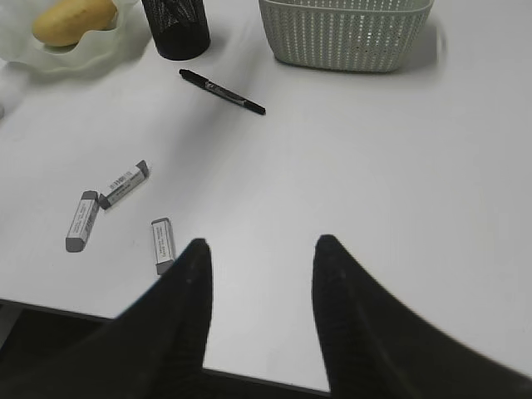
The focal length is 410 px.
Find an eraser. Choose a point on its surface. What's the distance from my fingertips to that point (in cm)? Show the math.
Where the fingertips would meet: at (263, 269), depth ≈ 12.1 cm
Eraser: at (81, 224), depth ≈ 39.1 cm
Ahead = object depth − fingertip depth = 39.1 − 12.1 = 27.0 cm
Right of the fingertips ≈ -17.6 cm
Down from the fingertips ≈ 1.4 cm
Distance = √(ahead² + right² + down²) = √(27.0² + (-17.6)² + 1.4²) = 32.3 cm
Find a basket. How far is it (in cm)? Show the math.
Position in the image: (341, 35)
Edge pixels: (267, 36), (416, 36)
Apparent span = 416 − 267 = 149 px
True span ≈ 17.5 cm
Distance from the camera = focal length × true span / apparent span = 410 × 17.5 / 149 = 48.2 cm
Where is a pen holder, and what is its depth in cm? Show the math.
Position in the image: (178, 21)
Edge pixels: (151, 32), (206, 21)
Apparent span = √((206 − 151)² + (32 − 21)²) = 56 px
True span ≈ 7.2 cm
Distance from the camera = focal length × true span / apparent span = 410 × 7.2 / 56 = 52.7 cm
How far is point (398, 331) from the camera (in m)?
0.073
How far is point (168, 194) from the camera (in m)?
0.419
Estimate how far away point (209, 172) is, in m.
0.433
